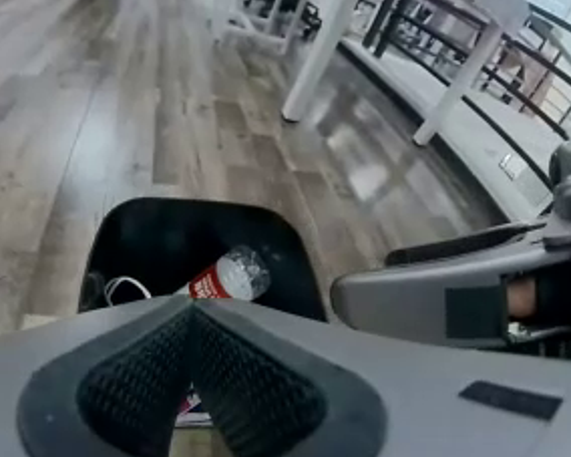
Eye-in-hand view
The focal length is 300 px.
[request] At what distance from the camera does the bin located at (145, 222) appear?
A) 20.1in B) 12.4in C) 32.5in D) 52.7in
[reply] B
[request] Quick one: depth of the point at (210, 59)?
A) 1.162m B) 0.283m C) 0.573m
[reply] A
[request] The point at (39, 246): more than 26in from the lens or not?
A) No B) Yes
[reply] A
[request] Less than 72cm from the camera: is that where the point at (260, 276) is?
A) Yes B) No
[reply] A
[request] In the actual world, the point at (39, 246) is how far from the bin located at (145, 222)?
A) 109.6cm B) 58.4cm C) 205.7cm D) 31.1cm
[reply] D
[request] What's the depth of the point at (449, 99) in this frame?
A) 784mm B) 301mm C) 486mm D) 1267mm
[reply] D
